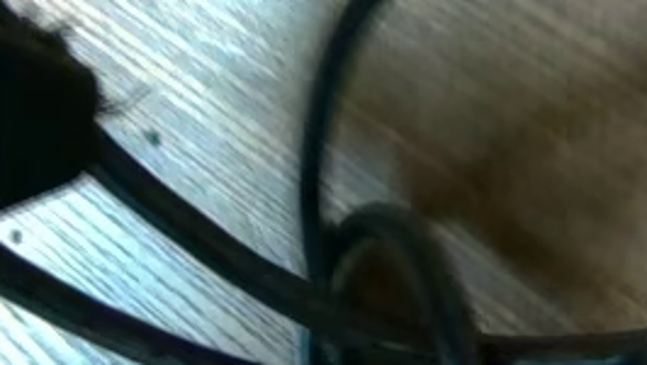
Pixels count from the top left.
- pixel (x=473, y=79) distance from viewpoint (inches): 5.2
- pixel (x=645, y=96) camera range (inches): 4.7
- pixel (x=178, y=156) camera range (inches): 6.1
- pixel (x=42, y=239) distance to camera (inches): 6.7
- Distance (pixel (x=42, y=239), pixel (x=473, y=79)) (inches): 3.8
- distance from camera to pixel (x=229, y=113) (inches): 5.9
- measured distance pixel (x=229, y=113) to pixel (x=645, y=96) (inches): 2.9
